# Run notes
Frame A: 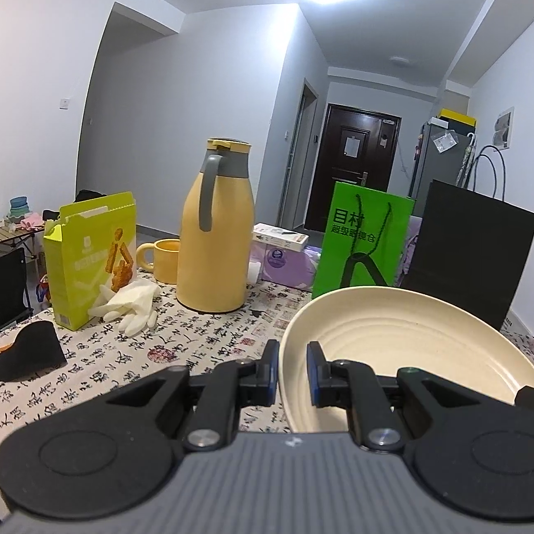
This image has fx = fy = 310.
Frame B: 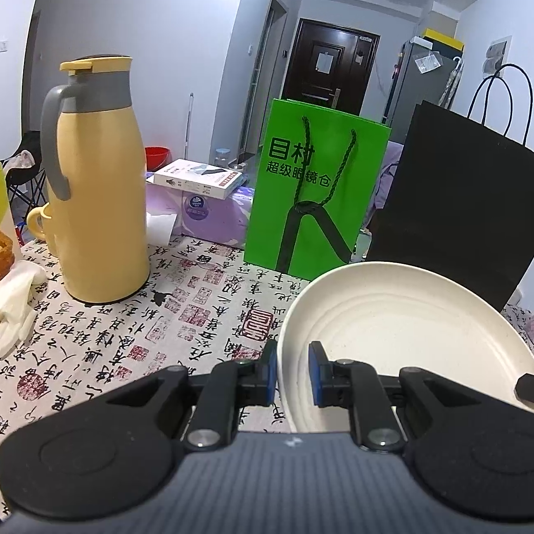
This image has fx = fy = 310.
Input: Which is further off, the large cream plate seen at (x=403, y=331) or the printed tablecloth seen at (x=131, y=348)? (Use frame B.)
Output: printed tablecloth
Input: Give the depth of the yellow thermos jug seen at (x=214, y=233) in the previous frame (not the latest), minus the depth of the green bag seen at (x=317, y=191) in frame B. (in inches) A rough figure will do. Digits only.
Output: 3
